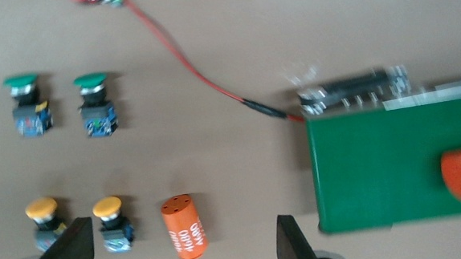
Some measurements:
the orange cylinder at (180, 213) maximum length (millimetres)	89
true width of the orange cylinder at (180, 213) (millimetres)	46
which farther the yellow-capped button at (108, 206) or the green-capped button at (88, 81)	yellow-capped button
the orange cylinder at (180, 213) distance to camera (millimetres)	412
